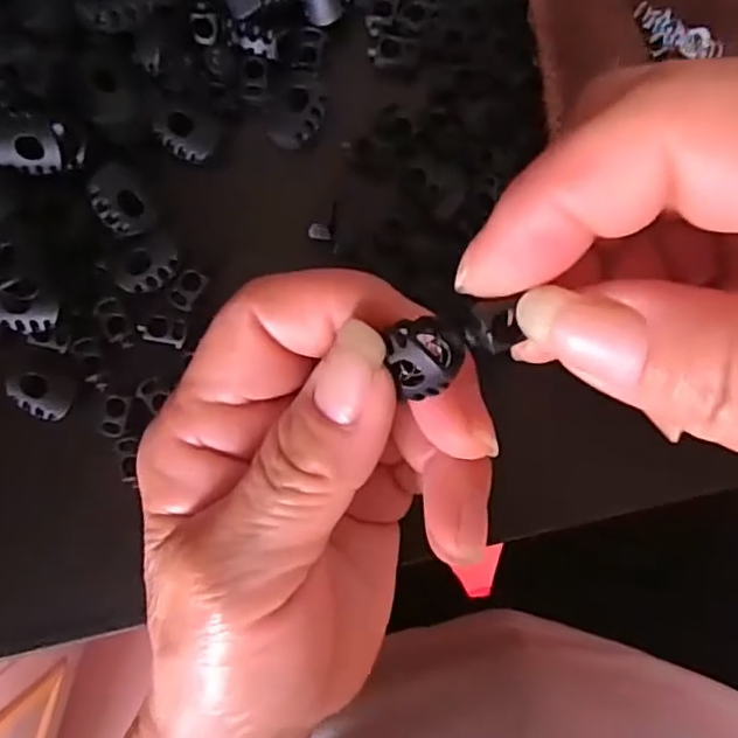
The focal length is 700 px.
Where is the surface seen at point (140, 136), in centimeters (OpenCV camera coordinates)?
(-6.8, -6.9, 20.9)

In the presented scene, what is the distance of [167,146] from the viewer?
21.1 centimetres

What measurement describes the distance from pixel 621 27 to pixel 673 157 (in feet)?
0.442

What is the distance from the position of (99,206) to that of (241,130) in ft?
0.159

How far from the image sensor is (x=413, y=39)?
212 millimetres

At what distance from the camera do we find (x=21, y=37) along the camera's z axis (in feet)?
0.626

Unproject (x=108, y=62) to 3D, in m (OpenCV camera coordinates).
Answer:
(-0.075, -0.088, 0.202)

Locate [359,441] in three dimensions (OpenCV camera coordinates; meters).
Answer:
(-0.002, 0.015, 0.142)

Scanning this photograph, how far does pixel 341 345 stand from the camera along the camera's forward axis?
14.2 cm

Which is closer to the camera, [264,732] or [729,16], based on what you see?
[264,732]

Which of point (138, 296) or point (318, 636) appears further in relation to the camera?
point (138, 296)

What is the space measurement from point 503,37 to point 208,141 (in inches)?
3.73

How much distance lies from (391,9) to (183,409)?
13.9 cm

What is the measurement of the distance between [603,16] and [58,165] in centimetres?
16.2

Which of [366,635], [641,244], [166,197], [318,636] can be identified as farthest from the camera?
[166,197]

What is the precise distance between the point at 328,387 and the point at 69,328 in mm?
110

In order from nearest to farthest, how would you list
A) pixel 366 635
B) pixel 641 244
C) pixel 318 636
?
pixel 641 244, pixel 318 636, pixel 366 635

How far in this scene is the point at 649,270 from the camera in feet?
0.440

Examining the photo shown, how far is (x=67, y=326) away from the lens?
0.213 meters

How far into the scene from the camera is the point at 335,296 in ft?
0.489

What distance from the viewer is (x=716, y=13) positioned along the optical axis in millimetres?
209

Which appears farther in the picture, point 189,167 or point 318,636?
point 189,167

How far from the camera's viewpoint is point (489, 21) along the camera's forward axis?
211mm
